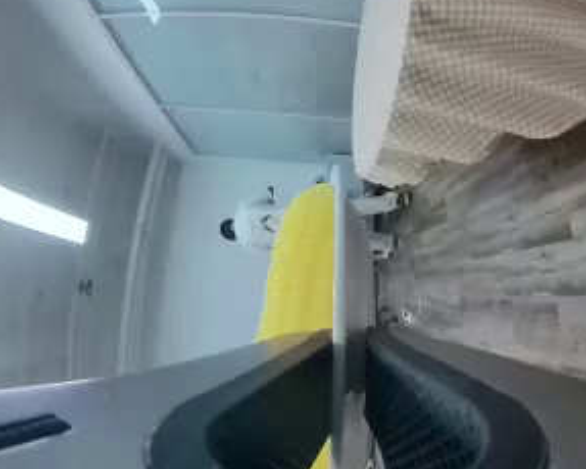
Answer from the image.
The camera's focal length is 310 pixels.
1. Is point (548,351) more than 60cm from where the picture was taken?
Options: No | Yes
Yes
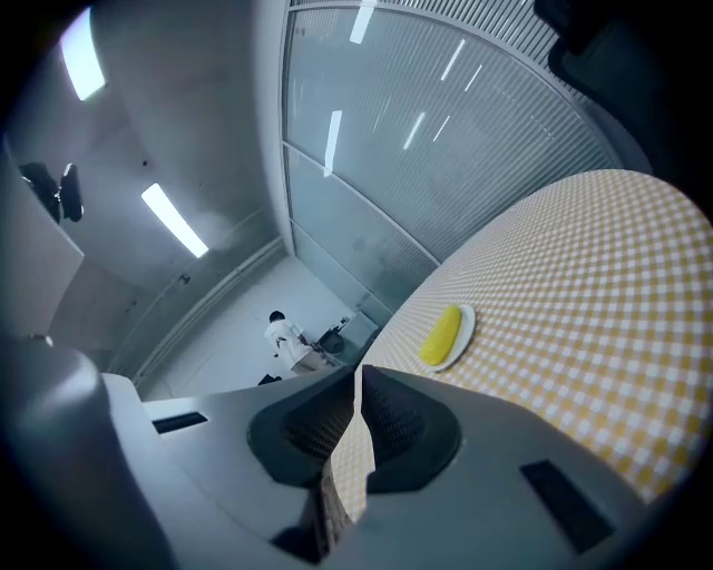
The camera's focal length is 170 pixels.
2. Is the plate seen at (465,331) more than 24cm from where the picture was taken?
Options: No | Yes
Yes
